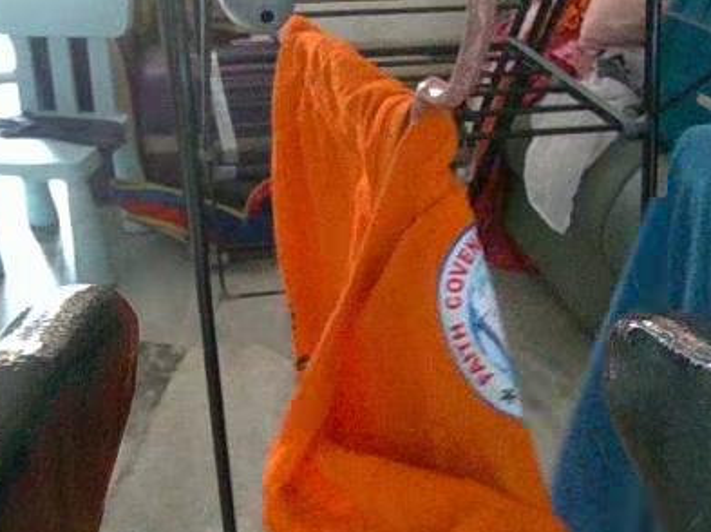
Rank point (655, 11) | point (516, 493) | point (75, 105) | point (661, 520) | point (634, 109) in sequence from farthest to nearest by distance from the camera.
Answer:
point (75, 105) > point (634, 109) > point (655, 11) > point (516, 493) > point (661, 520)

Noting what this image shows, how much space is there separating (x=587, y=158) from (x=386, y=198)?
0.985 metres

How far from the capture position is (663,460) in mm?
88

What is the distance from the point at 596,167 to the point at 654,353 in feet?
3.841

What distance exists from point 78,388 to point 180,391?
1217mm

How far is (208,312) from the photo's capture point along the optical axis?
33.69 inches

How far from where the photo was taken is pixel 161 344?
4.417ft

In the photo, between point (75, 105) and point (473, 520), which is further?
point (75, 105)

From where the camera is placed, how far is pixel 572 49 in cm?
132.5

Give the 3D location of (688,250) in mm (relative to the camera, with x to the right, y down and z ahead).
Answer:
(219, -10, 497)

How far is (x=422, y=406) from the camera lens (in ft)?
0.963

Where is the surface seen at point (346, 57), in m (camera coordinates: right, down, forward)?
(-0.005, -0.107, 0.382)

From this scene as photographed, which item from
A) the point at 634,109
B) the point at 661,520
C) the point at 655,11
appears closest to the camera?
the point at 661,520

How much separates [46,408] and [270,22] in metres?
0.166

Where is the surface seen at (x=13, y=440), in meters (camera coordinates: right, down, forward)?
(-0.030, 0.015, 0.064)

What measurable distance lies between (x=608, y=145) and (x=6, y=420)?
3.988ft

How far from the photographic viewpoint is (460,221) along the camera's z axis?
28.7 centimetres

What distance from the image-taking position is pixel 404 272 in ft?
0.958

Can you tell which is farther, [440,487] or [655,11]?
[655,11]

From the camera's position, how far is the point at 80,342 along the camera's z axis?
0.264 ft

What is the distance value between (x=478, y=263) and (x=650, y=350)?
7.71 inches

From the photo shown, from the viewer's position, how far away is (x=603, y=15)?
129.4 cm

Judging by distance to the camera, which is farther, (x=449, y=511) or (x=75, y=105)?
(x=75, y=105)
